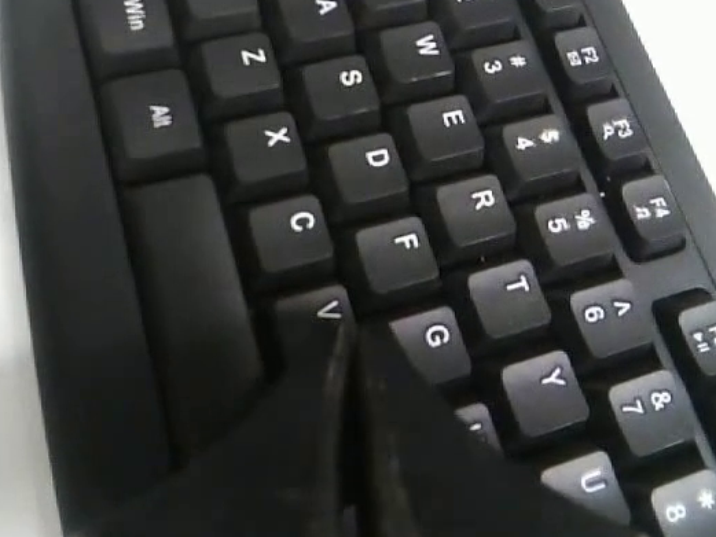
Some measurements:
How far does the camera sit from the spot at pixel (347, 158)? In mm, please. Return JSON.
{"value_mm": 137}
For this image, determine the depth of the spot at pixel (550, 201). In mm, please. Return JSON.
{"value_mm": 142}
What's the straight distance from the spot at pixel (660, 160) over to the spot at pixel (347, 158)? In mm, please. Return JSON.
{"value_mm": 71}
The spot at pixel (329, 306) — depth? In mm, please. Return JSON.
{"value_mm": 129}
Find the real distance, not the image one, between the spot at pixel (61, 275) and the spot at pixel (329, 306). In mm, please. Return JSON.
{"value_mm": 51}
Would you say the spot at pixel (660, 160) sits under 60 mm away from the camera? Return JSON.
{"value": false}
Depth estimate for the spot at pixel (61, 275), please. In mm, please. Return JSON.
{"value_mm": 128}
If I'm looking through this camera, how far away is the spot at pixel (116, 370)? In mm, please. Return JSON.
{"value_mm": 124}
